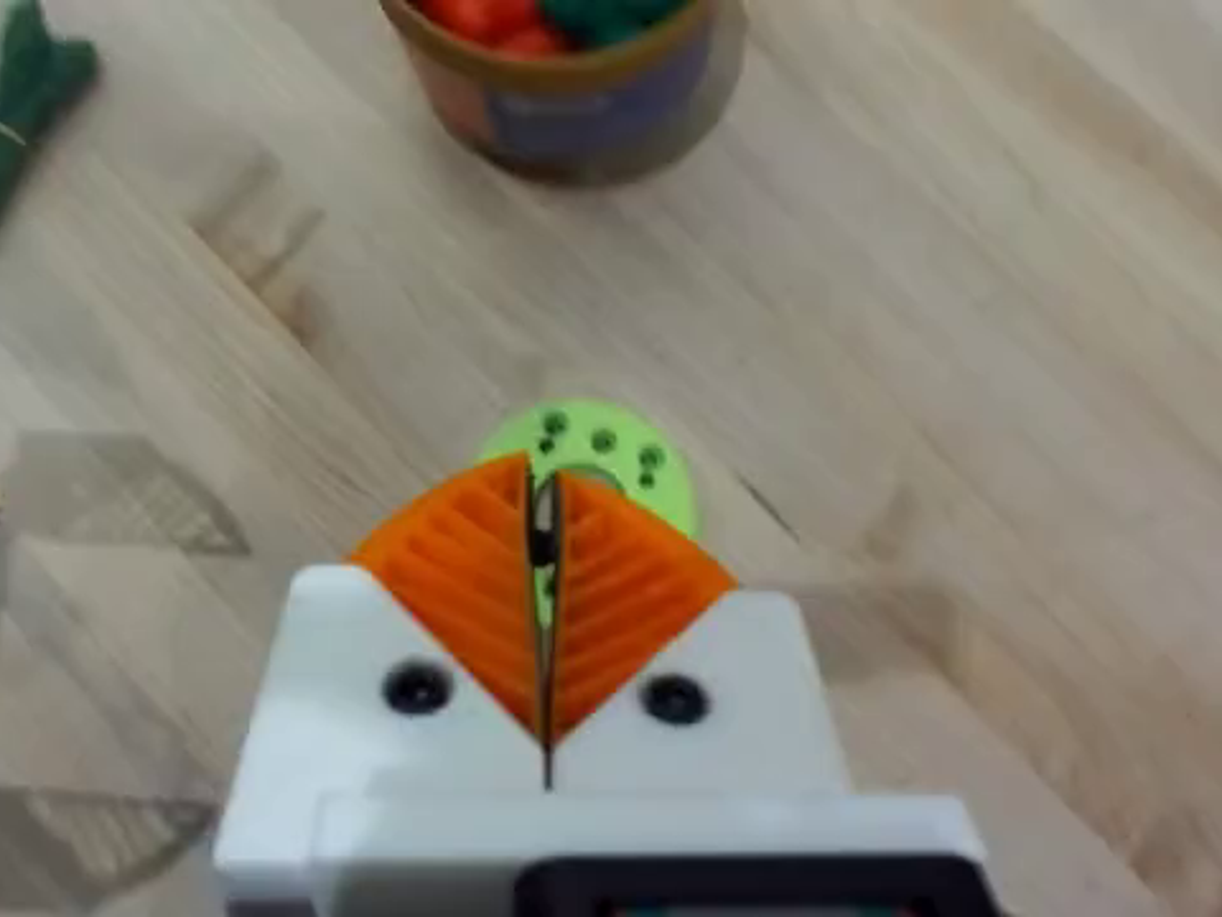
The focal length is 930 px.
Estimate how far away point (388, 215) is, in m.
0.40
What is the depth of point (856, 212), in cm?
39.1
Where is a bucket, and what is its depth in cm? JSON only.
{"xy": [551, 113], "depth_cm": 33.1}
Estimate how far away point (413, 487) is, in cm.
37.6
